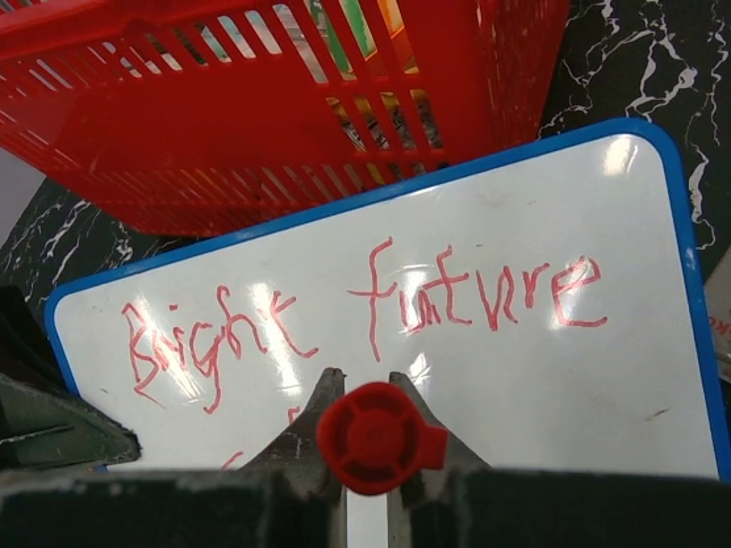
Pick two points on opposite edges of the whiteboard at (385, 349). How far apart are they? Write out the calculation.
Actual span ≈ 29.5 cm
Edges: (87, 400), (703, 295)
Span in the image = √((703 - 87)² + (400 - 295)²) = 625 px
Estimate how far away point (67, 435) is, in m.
0.265
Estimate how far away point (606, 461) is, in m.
0.211
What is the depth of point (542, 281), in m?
0.206
